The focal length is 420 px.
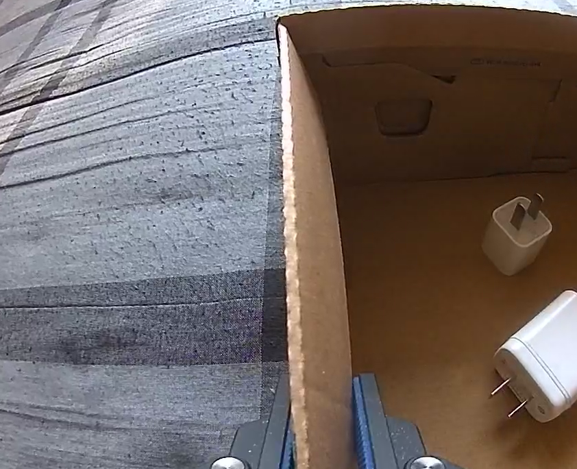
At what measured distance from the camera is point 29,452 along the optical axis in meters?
0.182

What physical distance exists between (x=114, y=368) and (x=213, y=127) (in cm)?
18.4

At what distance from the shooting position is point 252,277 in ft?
0.743

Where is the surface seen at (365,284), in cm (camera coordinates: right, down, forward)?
(3.9, 2.5, 21.1)

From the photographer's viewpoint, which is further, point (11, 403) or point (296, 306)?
point (11, 403)

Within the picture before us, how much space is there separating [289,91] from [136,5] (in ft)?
1.606

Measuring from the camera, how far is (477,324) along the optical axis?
189mm

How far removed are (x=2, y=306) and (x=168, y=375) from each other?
151 millimetres

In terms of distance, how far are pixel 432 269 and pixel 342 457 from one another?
0.137 meters

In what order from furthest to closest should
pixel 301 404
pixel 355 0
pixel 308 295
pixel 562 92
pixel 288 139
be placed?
pixel 355 0 > pixel 562 92 > pixel 288 139 > pixel 308 295 > pixel 301 404

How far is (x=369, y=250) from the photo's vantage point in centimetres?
22.2

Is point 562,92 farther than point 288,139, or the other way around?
point 562,92

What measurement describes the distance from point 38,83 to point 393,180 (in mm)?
435

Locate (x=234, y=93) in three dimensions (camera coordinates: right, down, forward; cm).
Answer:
(-4.5, -11.4, 32.6)

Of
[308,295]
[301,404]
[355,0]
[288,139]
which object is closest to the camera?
[301,404]

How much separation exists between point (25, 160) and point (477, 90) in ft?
1.214

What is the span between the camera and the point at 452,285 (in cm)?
20.3

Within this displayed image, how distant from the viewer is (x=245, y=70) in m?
0.342

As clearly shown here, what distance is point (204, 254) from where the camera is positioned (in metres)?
0.241

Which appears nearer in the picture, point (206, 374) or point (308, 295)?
point (308, 295)

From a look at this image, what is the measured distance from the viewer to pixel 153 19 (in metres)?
0.451

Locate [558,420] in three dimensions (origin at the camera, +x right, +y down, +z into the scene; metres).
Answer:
(0.126, 0.085, 0.154)

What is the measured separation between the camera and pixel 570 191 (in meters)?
0.224
